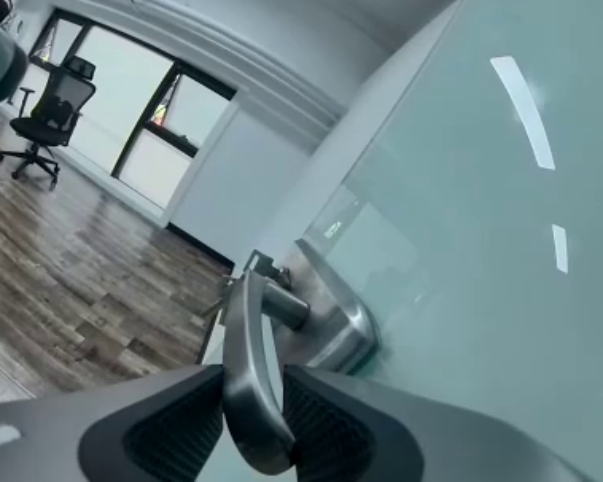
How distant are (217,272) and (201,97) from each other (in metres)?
1.938

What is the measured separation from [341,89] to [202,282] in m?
2.267

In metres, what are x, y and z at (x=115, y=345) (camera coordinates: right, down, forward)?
(-0.901, 0.528, 0.900)

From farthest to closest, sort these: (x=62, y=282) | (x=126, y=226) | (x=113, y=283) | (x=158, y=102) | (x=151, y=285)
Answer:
1. (x=158, y=102)
2. (x=126, y=226)
3. (x=151, y=285)
4. (x=113, y=283)
5. (x=62, y=282)

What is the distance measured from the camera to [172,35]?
183.7 centimetres

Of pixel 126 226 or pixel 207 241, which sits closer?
pixel 126 226

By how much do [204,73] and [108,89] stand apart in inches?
47.56

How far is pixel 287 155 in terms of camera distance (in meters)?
2.384

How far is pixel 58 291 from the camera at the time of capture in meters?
0.842

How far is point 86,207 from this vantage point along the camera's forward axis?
1584 mm

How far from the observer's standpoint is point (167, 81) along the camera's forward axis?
2.131 m

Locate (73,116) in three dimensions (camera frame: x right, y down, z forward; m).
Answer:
(-2.023, -1.193, 1.458)

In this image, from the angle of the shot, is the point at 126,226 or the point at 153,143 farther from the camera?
the point at 153,143

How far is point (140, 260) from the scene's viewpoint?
160.7 cm

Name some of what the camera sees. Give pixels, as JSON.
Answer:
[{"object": "lever handle", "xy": [248, 355]}]

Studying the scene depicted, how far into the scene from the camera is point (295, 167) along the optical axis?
2.429m

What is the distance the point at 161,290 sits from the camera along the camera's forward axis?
59.27 inches

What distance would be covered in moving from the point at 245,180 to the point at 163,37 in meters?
1.901
